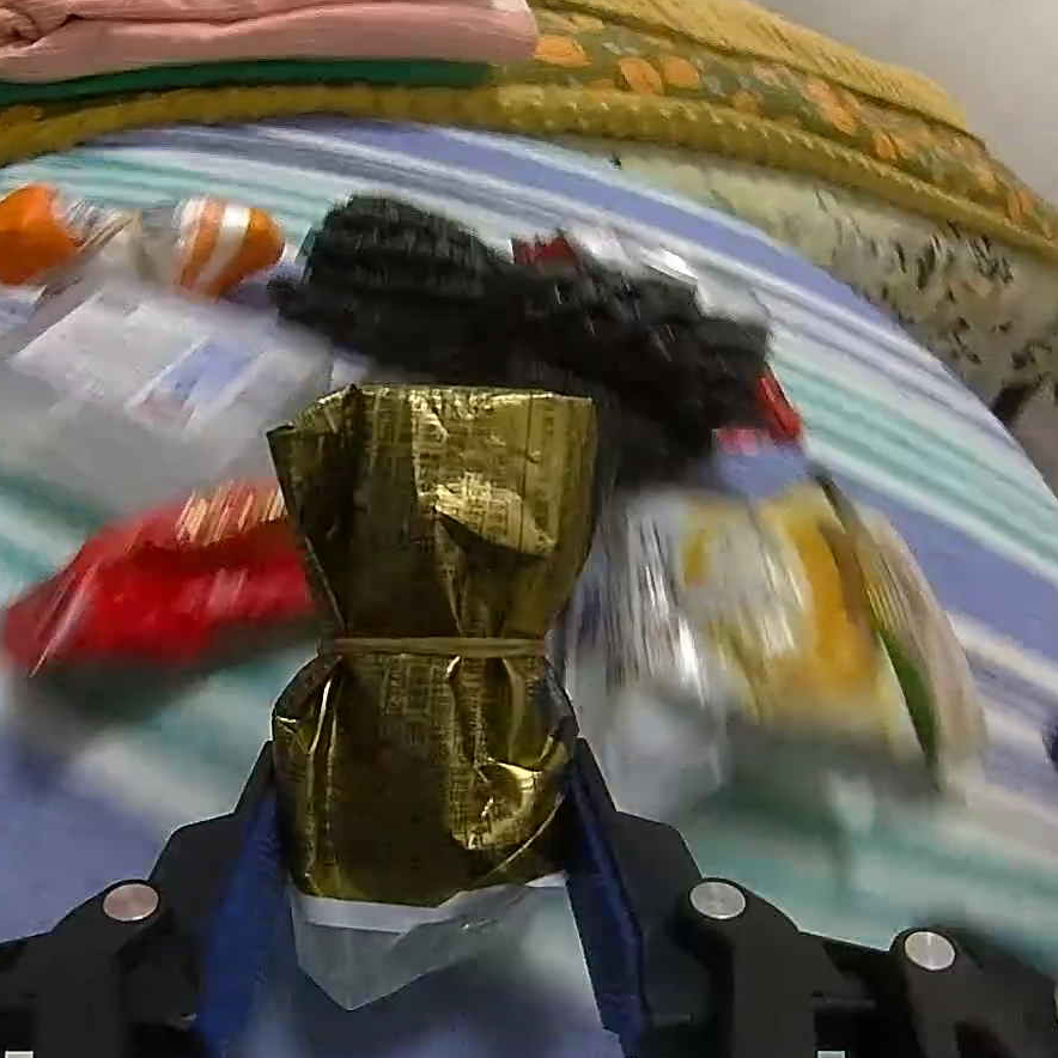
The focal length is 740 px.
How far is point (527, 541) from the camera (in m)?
0.105
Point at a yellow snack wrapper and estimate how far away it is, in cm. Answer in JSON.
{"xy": [439, 508], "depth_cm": 10.5}
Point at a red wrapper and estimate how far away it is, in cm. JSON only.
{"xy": [166, 583], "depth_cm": 14.4}
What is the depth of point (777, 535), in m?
0.146
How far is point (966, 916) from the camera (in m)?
0.145
